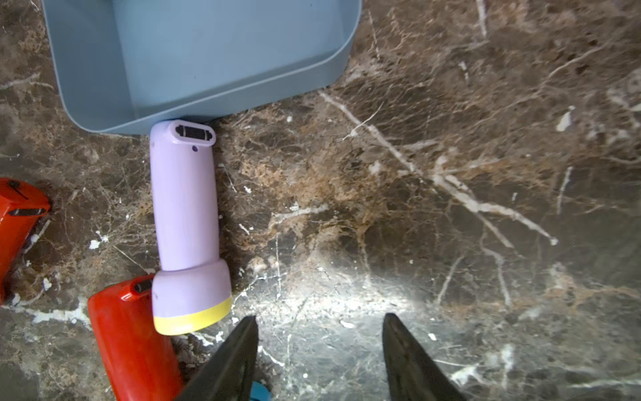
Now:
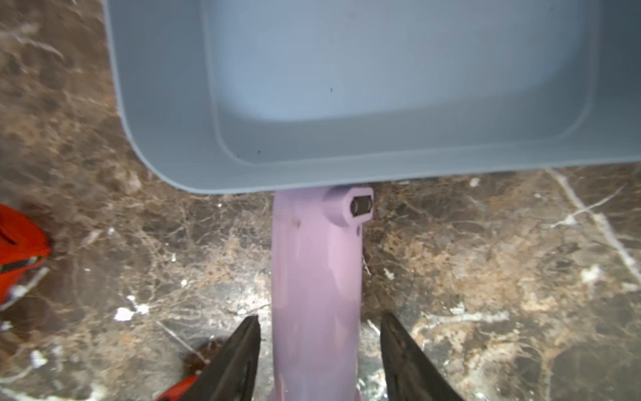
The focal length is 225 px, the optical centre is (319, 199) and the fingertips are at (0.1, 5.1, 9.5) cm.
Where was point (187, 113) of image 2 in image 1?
[110, 104]
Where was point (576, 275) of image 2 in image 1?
[366, 170]
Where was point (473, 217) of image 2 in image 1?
[292, 141]
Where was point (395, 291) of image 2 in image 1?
[253, 200]
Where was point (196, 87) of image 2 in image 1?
[117, 91]
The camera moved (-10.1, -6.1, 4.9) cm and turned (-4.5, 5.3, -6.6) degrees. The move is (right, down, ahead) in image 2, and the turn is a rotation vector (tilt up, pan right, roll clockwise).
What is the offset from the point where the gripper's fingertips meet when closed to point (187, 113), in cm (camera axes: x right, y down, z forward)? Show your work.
In image 1: (110, 104)
Lens distortion: small
Corrected for the turn = (110, 104) rotated by (4.5, -5.3, 6.6) degrees = (72, 43)
Shift in x = 72 - 187 = -115 px
Pixels from centre = 72 - 319 = -247 px
Depth = (focal length × move right - pixels from centre × move ahead) / shift = (225 × (-10.1) - (-247) × 4.9) / (-115) = (-2272.5 - (-1210.3)) / (-115) = -1062.2 / (-115) = 9.2 cm
Right of the camera ≈ -5.4 cm
Down from the camera ≈ -3.3 cm
Offset = (right, down, depth) - fingertips = (-5.4, -3.3, 9.2) - (0.1, 5.1, 9.5) = (-5.5, -8.4, -0.3) cm
Between the fingers? no
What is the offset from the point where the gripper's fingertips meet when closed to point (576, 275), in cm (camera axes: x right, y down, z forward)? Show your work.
In image 1: (366, 170)
Lens distortion: small
Corrected for the turn = (366, 170) rotated by (4.5, -5.3, 6.6) degrees = (349, 157)
Shift in x = 349 - 576 = -227 px
Pixels from centre = 349 - 319 = 30 px
Depth = (focal length × move right - pixels from centre × move ahead) / shift = (225 × (-10.1) - 30 × 4.9) / (-227) = (-2272.5 - 147) / (-227) = -2419.5 / (-227) = 10.7 cm
Right of the camera ≈ 12.3 cm
Down from the camera ≈ 3.4 cm
Offset = (right, down, depth) - fingertips = (12.3, 3.4, 10.7) - (0.1, 5.1, 9.5) = (12.2, -1.7, 1.2) cm
Between the fingers? no
